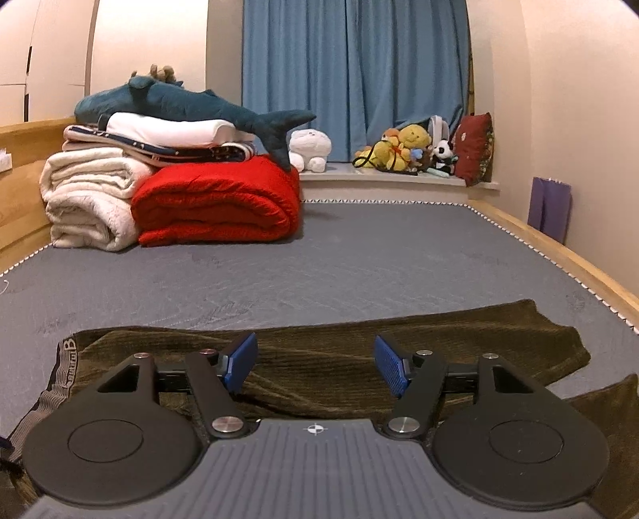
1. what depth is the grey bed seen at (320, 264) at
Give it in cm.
approximately 78.4 cm
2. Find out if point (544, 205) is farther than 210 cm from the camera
no
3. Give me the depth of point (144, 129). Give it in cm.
approximately 89.4 cm
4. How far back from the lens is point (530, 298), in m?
approximately 0.574 m
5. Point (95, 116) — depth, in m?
approximately 0.912 m
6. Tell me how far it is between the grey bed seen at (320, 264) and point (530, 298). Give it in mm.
approximately 539 mm
